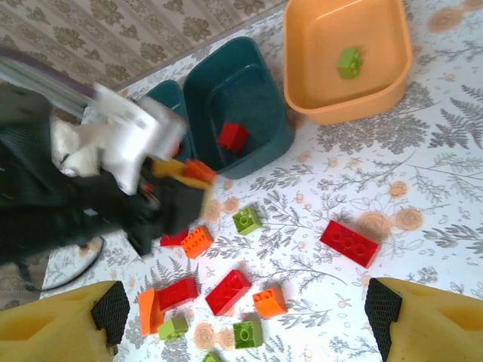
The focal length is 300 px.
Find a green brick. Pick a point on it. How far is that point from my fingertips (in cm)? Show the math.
Where the fingertips would meet: at (247, 292), depth ≈ 9.3 cm
Green brick: at (245, 219), depth ≈ 45.0 cm
Ahead = object depth - fingertip depth = 45.0 - 9.3 = 35.7 cm
Right of the fingertips ≈ 0.2 cm
Down from the fingertips ≈ 2.3 cm
Total distance = √(ahead² + right² + down²) = √(35.7² + 0.2² + 2.3²) = 35.8 cm
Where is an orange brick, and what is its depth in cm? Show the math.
Pixel: (269, 302)
Opposite edges: (256, 307), (284, 298)
Span in the image = √((284 - 256)² + (307 - 298)²) = 29 px
Physical span ≈ 3.9 cm
Distance from the camera = focal length · physical span / span in the image = 300 · 3.9 / 29 = 40.3 cm
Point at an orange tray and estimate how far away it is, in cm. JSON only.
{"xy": [319, 28], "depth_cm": 50.3}
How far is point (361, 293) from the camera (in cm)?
34.9
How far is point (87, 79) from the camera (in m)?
0.838
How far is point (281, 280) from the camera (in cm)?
40.6
